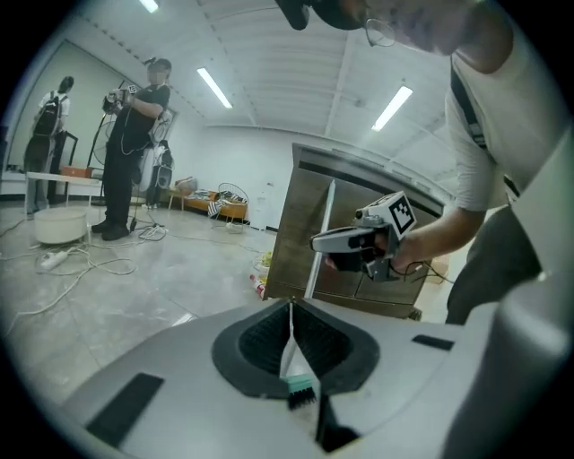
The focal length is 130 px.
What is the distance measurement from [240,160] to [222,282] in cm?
354.1

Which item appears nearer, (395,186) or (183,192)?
(395,186)

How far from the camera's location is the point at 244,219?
11.345ft

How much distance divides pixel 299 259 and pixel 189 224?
6.870ft

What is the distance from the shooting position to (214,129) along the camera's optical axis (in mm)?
3268

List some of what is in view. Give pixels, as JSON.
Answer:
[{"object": "handle", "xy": [311, 277]}]

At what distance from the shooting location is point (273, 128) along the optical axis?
3.099 meters

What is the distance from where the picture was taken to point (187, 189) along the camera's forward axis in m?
3.024

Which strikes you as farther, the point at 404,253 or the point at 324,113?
the point at 324,113

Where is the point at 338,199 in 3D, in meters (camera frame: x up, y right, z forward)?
(0.116, 0.185, 0.493)

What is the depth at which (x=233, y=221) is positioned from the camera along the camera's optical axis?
332.0 cm

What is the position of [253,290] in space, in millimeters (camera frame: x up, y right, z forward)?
(-371, -223, 756)

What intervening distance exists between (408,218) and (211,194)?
12.945 ft

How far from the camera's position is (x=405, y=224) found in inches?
7.54

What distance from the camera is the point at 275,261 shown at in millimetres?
522

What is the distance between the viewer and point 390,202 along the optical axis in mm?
195

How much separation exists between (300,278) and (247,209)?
321.1 centimetres

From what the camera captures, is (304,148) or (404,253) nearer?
(404,253)
